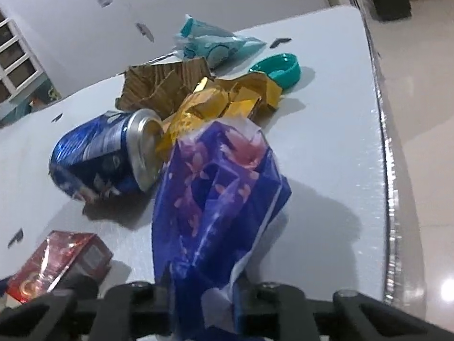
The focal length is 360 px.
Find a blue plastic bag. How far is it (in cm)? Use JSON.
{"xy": [198, 38], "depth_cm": 38.2}
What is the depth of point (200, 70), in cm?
35.6
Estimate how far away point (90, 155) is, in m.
0.26
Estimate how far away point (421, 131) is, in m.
1.21
